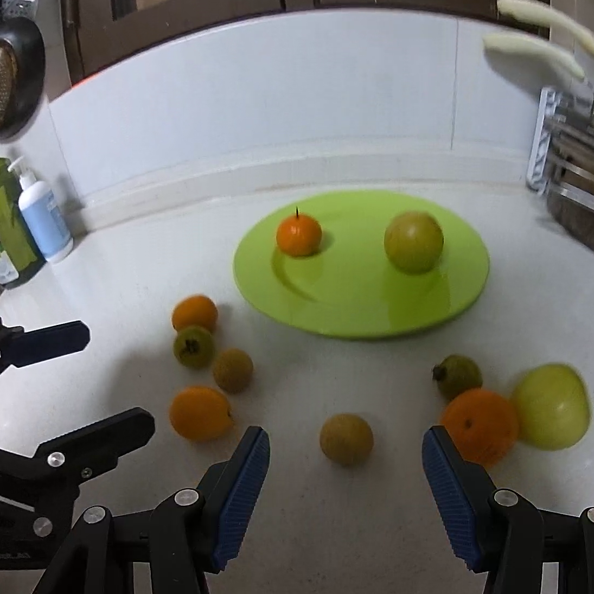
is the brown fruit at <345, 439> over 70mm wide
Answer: nope
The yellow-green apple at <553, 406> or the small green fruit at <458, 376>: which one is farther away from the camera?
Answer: the small green fruit
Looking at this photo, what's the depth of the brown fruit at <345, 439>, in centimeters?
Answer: 16.0cm
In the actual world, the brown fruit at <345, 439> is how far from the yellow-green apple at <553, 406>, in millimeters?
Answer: 106mm
